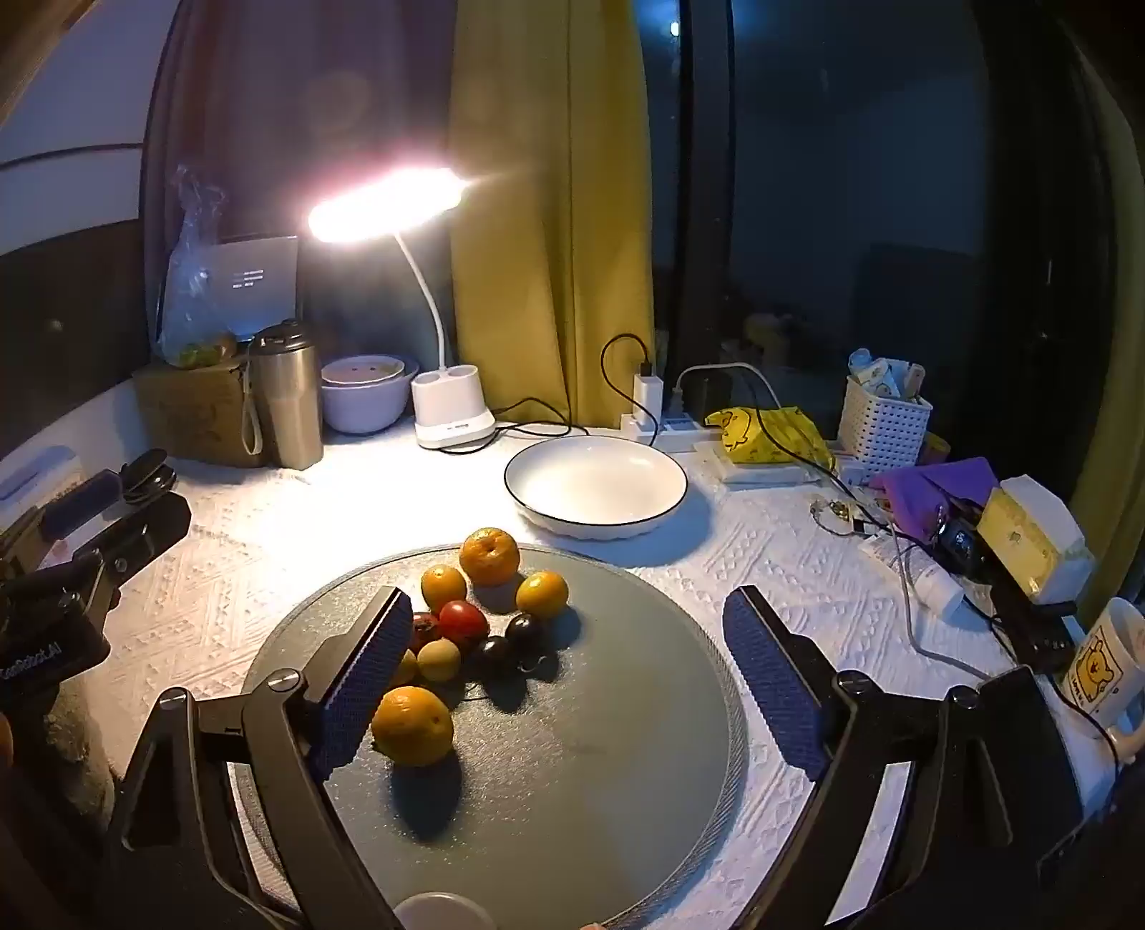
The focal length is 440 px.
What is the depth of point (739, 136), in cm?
44.3
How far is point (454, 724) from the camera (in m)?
0.21
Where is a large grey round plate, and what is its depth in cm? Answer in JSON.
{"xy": [590, 786], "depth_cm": 18.4}
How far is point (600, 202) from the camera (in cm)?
44.2
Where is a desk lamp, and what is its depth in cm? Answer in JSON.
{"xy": [451, 415], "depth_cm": 56.0}
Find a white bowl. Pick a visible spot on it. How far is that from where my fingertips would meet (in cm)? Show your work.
Where the fingertips would meet: pixel (570, 590), depth ~ 12.9 cm
White bowl: pixel (574, 486), depth ~ 45.3 cm
Ahead = object depth - fingertip depth = 45.3 - 12.9 = 32.4 cm
Right of the fingertips ~ 0.6 cm
Down from the fingertips ~ -1.9 cm
Total distance = sqrt(ahead**2 + right**2 + down**2) = sqrt(32.4**2 + 0.6**2 + (-1.9)**2) = 32.5 cm
